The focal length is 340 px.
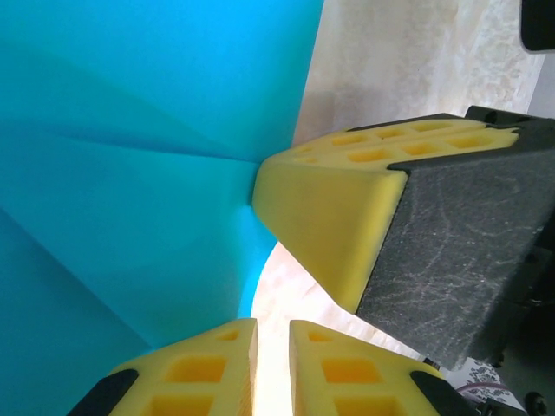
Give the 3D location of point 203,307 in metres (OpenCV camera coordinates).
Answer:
(-0.020, 0.028, 0.098)

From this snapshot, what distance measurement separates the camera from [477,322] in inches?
2.74

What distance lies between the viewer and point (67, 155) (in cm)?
6.0

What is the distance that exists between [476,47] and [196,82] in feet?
0.71

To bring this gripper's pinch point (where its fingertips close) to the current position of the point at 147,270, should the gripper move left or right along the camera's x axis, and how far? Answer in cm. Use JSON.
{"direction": "left", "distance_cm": 3.0}

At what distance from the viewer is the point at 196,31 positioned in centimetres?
7.2

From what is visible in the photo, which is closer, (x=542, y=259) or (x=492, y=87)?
(x=542, y=259)

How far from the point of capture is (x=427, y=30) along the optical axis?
157mm

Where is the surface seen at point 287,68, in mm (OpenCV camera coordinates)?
(4, -40, 95)

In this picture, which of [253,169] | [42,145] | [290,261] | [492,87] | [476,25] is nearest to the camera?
[42,145]

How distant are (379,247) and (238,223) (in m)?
0.05

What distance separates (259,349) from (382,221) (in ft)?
0.30

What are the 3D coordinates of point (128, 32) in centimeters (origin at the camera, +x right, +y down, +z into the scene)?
(-2.6, -3.3, 6.2)

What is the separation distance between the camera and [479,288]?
0.07 m

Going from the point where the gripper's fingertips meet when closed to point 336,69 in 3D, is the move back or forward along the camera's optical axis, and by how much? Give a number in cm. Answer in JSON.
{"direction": "forward", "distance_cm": 2.0}

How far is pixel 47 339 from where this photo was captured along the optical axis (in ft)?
0.22

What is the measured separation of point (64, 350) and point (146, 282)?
2.1 cm

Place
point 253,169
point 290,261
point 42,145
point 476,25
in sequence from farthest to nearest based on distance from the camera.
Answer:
point 476,25 → point 290,261 → point 253,169 → point 42,145

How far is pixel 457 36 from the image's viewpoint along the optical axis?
0.611ft

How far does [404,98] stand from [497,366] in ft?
0.39

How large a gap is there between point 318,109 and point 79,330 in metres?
0.09

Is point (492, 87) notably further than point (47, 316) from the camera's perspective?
Yes

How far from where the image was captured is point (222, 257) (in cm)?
9.8

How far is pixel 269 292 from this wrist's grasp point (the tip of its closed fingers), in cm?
3.0

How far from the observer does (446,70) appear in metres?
0.19

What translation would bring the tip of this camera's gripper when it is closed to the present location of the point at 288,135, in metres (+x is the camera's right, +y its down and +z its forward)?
(0.004, -0.057, 0.011)

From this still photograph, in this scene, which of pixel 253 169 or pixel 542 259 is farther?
pixel 253 169
